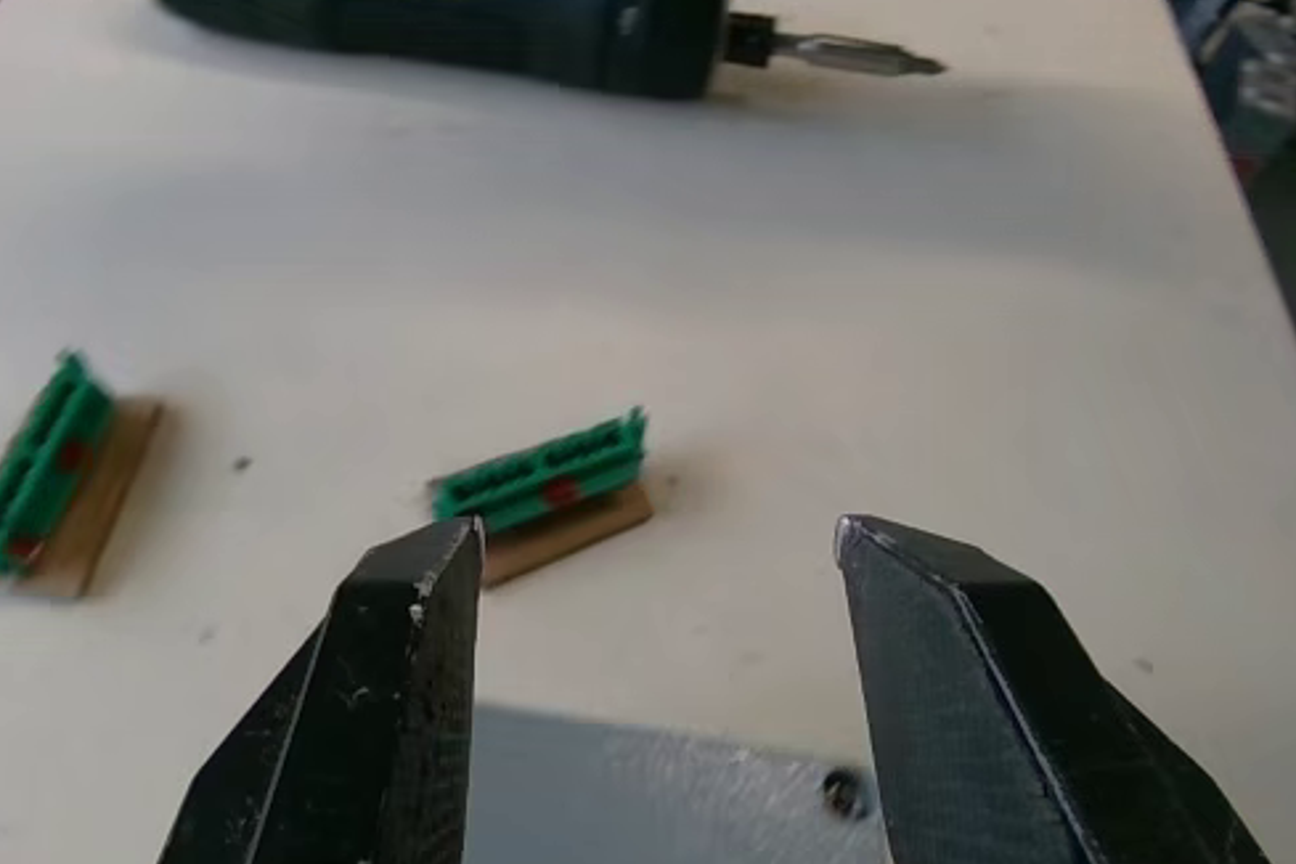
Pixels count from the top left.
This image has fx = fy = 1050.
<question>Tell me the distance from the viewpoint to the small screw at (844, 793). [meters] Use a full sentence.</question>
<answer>In camera coordinates, the small screw at (844, 793) has a depth of 0.143 meters.</answer>
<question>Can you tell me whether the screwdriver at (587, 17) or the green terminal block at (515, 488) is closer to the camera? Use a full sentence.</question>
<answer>The nearer to the camera, of the screwdriver at (587, 17) and the green terminal block at (515, 488), is the green terminal block.</answer>
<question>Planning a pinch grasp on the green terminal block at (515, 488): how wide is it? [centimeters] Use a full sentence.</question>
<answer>Side to side, the width of the green terminal block at (515, 488) is about 1.3 centimeters.</answer>
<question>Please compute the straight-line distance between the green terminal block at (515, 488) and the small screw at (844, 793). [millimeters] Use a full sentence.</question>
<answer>Going straight from the green terminal block at (515, 488) to the small screw at (844, 793) covers 96 millimeters.</answer>
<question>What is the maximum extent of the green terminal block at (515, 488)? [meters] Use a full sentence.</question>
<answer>Taking its longest dimension, the green terminal block at (515, 488) measures about 0.046 meters.</answer>
